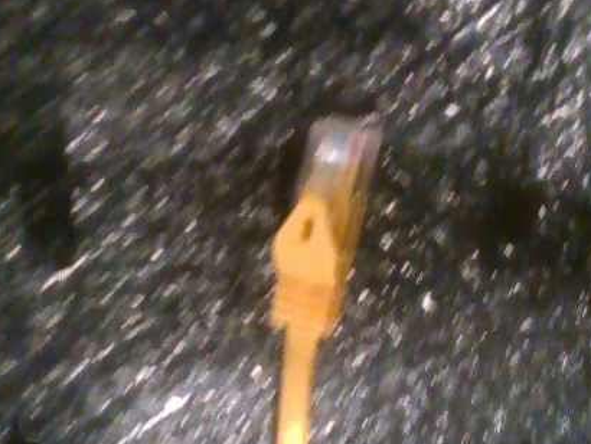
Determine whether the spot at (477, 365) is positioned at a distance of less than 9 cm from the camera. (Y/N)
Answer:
N
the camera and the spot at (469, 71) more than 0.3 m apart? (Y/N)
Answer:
N
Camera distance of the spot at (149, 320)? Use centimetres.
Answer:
17.9 cm
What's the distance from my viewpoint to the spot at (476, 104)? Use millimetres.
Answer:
167 mm
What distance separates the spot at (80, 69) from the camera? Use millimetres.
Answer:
161 mm
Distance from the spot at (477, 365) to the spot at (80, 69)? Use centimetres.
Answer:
10.1 cm
